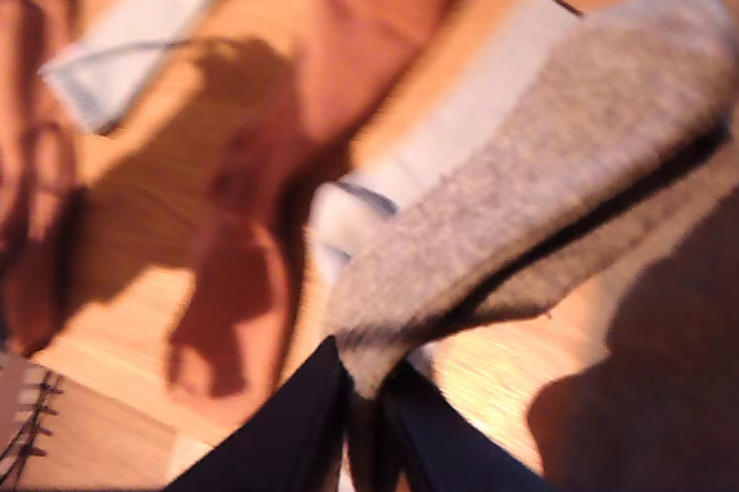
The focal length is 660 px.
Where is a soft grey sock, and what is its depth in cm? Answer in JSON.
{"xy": [353, 206], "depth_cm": 29.2}
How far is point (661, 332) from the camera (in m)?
0.244
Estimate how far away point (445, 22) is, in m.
0.318
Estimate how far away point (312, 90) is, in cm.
31.4
